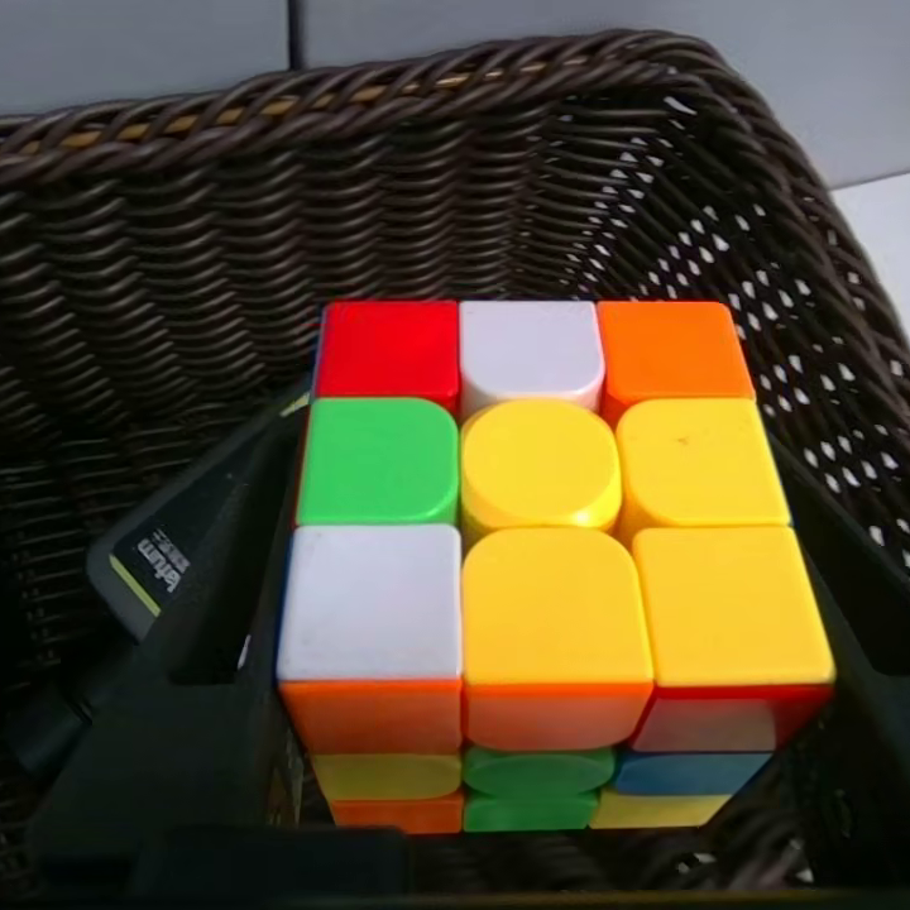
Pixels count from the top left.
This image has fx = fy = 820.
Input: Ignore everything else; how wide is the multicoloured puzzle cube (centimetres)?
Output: 5.7 centimeters.
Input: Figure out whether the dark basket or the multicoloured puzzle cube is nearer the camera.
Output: The multicoloured puzzle cube.
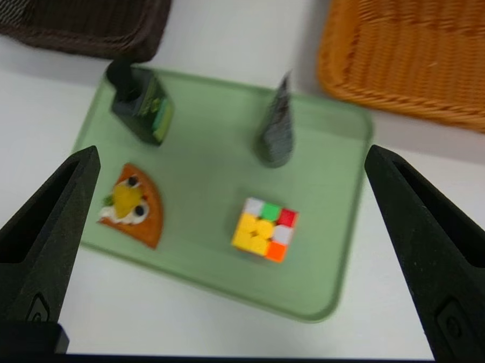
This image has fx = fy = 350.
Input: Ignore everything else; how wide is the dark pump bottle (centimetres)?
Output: 6.2 centimeters.
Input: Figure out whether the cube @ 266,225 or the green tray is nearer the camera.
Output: The cube.
